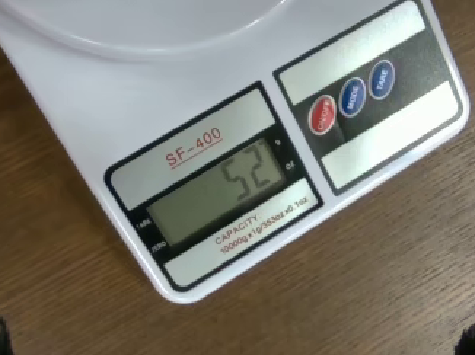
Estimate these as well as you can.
(1) is the display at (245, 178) more than 0.03 m across
1) No
2) Yes
Solution: 1)
(2) To get to the scale at (245, 85), what vertical direction in the photo does the display need to move in?
1) up
2) down
Solution: 1)
